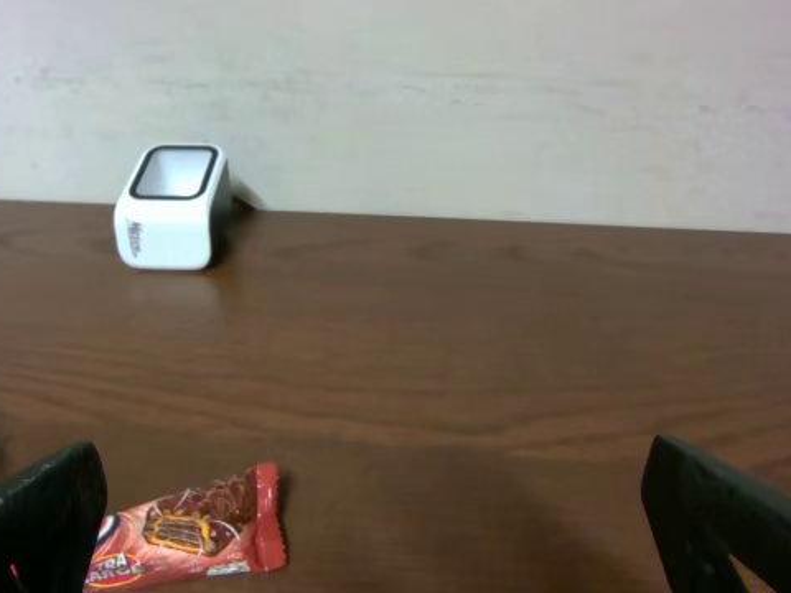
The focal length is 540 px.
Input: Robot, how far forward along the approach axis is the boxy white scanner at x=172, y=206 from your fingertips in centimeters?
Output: 38.7 cm.
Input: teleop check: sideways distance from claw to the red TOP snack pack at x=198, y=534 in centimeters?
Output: Left: 7.8 cm.
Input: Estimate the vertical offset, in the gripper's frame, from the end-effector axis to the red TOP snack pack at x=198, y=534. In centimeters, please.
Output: Down: 13.1 cm.
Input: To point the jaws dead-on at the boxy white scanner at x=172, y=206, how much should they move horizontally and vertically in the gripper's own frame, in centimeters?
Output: Left: 17.4 cm, down: 5.3 cm.
